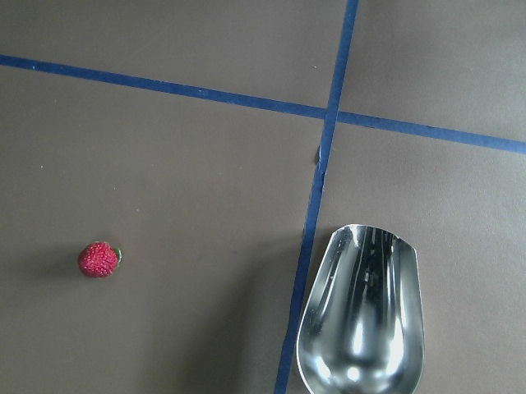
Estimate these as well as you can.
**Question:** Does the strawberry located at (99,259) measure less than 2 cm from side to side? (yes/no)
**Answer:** no

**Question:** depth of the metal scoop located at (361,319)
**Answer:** Estimated at 31.1 cm.

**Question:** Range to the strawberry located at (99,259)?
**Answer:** Around 32.5 cm.

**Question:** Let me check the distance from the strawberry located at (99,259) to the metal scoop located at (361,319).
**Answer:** The distance is about 22.5 cm.

